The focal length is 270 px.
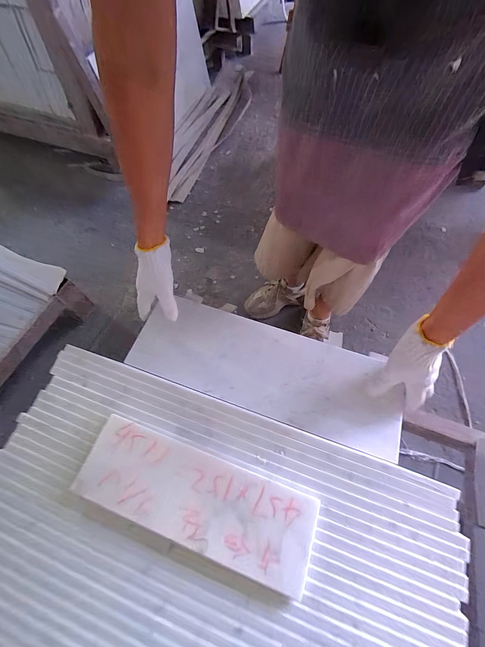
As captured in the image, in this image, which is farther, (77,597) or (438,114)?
(438,114)

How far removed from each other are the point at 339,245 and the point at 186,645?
0.54m

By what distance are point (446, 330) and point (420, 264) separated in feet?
2.79

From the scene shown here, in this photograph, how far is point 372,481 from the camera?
264 millimetres

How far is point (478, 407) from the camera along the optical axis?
0.81 metres

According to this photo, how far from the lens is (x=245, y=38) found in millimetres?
1610

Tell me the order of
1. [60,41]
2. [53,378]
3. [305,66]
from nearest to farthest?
[53,378] < [305,66] < [60,41]

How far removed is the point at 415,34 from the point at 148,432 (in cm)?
53.7

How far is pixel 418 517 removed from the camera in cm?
25.4

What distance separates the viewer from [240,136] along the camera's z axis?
1.33 metres

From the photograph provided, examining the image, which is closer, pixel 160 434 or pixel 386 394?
pixel 160 434

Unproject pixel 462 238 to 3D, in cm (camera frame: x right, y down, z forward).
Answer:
(91.5, -35.2, 111.7)

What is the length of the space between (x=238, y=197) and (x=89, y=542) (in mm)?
1181

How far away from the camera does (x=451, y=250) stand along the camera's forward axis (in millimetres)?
1090

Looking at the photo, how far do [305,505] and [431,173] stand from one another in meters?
0.45

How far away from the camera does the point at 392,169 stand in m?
0.39

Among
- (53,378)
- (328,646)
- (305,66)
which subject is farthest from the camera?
(305,66)

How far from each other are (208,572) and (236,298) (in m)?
0.74

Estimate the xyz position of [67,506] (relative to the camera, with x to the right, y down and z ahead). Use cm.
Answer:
(-17.4, 18.1, 26.6)

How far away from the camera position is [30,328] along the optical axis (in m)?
0.72

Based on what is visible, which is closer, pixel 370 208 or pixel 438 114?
pixel 438 114

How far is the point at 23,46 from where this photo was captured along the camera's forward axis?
86.4cm

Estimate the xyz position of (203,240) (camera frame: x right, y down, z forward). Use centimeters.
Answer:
(-15.2, -32.5, 105.5)
